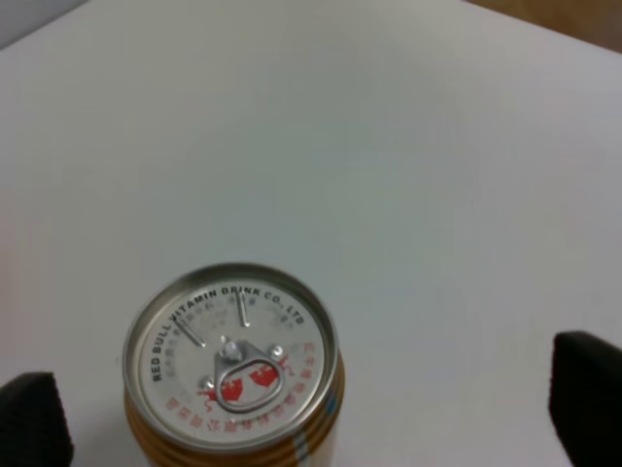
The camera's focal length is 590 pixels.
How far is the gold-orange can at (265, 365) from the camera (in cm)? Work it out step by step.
True size ~ 5.8 cm
Edges: (123, 365), (343, 365)
Size in the image = 343 - 123 = 220 px
Depth = focal length * true size / size in the image = 590 * 5.8 / 220 = 15.6 cm
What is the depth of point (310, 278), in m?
0.283
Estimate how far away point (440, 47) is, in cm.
40.1
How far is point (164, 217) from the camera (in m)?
0.300
